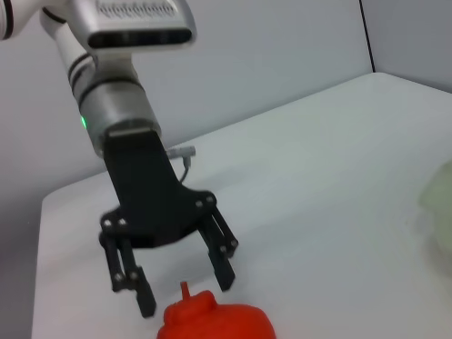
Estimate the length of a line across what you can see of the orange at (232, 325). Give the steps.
True size ≈ 7.9 cm
Endpoints: (162, 325), (272, 325)
Apparent size = 272 − 162 = 110 px
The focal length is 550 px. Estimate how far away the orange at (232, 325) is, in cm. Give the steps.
Distance = focal length × true size ÷ apparent size = 550 × 7.9 ÷ 110 = 39.5 cm
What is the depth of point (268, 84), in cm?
94.0
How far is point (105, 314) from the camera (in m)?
0.53
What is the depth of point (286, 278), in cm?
50.8
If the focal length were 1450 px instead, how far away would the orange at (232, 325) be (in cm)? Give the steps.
Distance = focal length × true size ÷ apparent size = 1450 × 7.9 ÷ 110 = 104.1 cm
